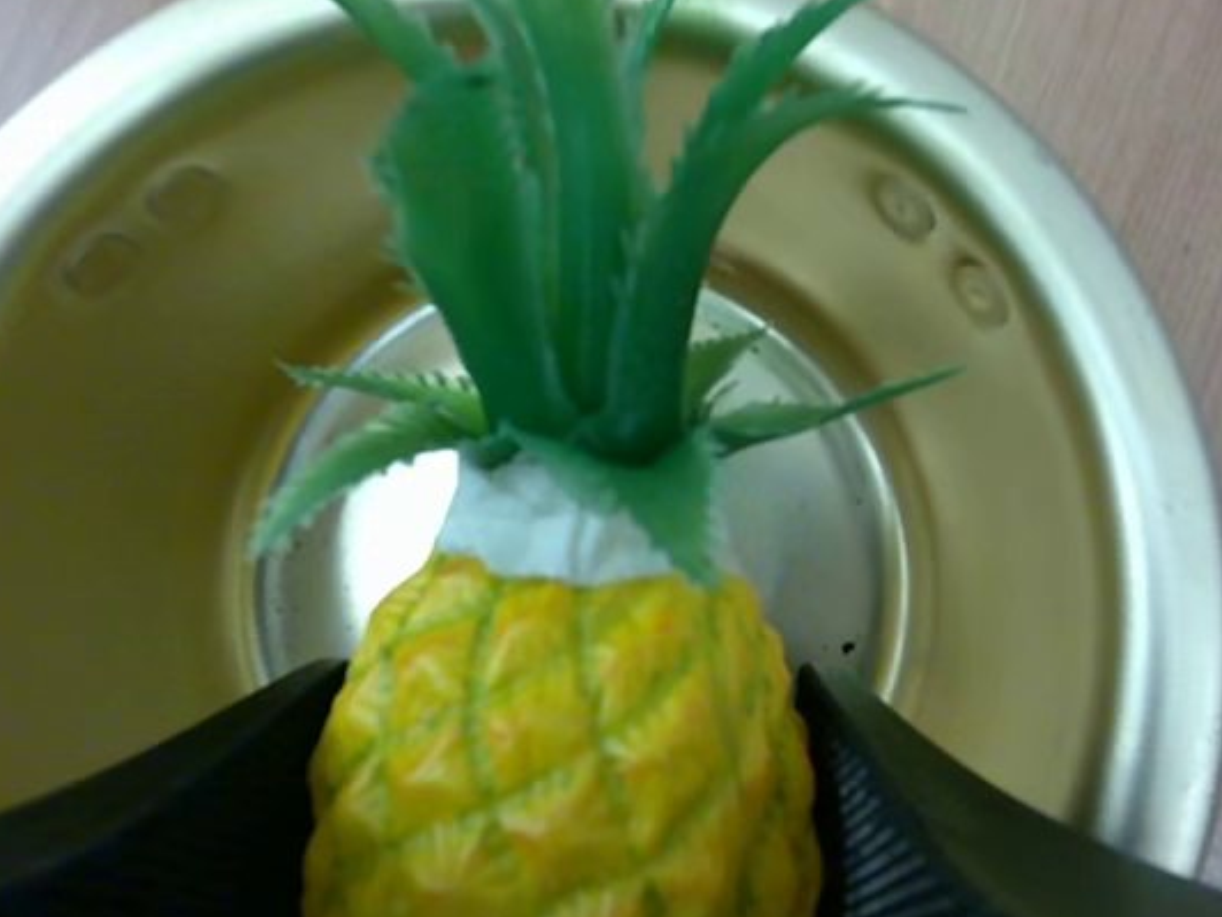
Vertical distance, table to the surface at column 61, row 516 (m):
0.044
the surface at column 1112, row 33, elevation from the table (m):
0.000
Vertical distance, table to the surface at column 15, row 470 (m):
0.053
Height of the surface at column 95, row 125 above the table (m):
0.071
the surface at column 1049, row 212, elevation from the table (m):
0.074
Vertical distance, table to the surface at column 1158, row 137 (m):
0.000
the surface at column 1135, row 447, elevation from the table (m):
0.073
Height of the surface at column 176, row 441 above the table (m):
0.029
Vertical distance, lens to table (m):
0.169
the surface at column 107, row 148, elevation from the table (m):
0.069
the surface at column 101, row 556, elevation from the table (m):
0.036
